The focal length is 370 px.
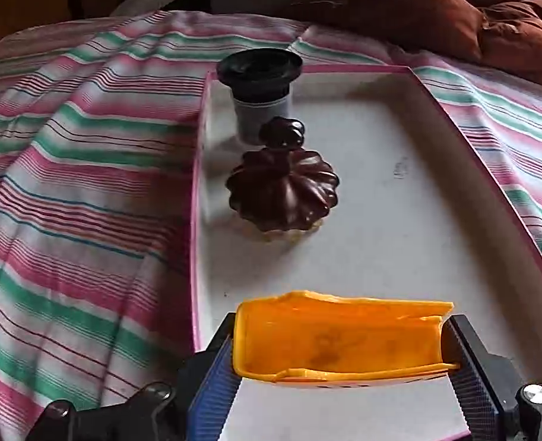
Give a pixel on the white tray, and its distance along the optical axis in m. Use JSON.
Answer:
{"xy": [408, 236], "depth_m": 0.214}

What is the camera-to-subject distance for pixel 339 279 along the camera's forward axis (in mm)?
198

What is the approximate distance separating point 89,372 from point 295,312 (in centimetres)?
13.5

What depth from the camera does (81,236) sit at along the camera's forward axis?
0.748ft

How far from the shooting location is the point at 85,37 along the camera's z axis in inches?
18.73

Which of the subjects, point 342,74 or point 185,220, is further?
point 342,74

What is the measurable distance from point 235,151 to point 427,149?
15.0cm

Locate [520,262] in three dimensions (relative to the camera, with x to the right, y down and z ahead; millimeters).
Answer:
(148, 26, 180)

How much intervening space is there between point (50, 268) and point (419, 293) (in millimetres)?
234

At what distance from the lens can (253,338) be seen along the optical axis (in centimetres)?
10.3

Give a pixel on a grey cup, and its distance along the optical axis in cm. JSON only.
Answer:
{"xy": [261, 94], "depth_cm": 22.6}

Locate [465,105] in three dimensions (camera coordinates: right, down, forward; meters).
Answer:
(0.189, -0.117, 0.312)

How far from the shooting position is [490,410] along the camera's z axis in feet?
0.204

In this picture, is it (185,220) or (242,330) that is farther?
(185,220)

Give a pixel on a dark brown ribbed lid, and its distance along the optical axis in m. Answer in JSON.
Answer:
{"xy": [283, 188], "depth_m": 0.193}

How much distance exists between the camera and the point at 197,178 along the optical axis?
8.39 inches

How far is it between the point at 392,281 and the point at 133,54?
397 mm

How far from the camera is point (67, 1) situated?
900 mm

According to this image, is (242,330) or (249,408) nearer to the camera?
(242,330)

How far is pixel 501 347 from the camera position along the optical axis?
162 mm
